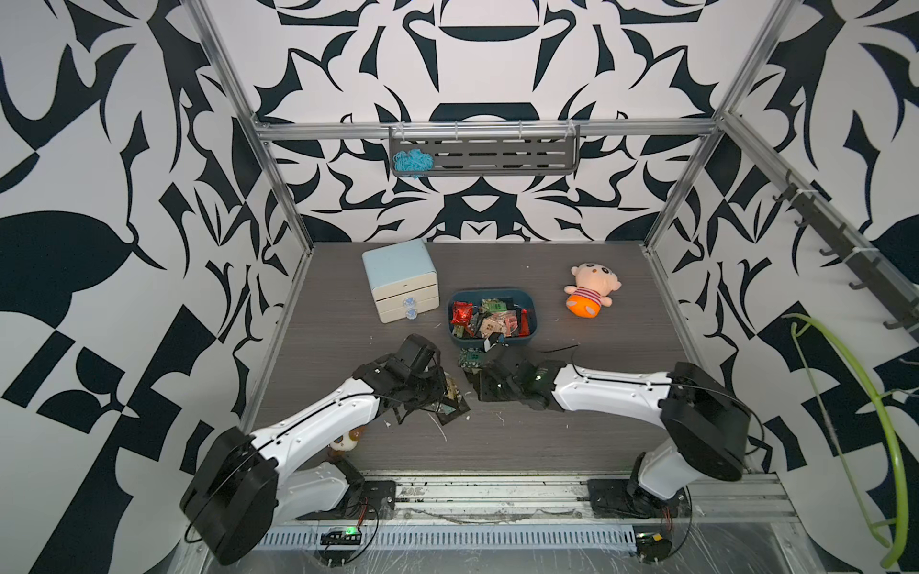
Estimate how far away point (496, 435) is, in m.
0.842
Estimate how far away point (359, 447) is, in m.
0.817
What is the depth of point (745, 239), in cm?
86.4
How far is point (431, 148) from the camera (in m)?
0.944
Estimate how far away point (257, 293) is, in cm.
99.1
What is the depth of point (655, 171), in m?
1.055
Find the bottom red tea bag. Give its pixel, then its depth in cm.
(524, 332), 99.7 cm
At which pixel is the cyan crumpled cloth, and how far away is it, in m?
(412, 162), 0.921 m
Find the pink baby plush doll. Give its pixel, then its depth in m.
(595, 282), 1.025 m
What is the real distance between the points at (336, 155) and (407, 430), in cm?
75.7
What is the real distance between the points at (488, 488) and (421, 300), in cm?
47.7
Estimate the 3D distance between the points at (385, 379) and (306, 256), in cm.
81.9
